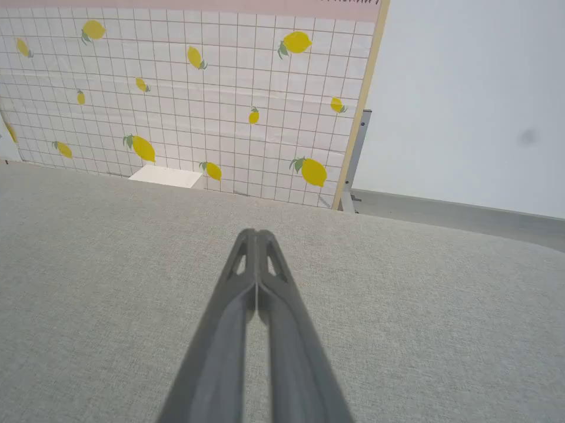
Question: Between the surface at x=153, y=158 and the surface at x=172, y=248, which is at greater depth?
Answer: the surface at x=153, y=158

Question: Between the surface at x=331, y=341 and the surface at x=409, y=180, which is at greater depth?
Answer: the surface at x=409, y=180

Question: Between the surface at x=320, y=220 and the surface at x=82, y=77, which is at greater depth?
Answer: the surface at x=82, y=77

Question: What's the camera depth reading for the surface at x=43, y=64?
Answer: 32.8 inches

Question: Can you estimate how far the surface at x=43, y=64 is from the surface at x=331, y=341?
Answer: 45.5 inches

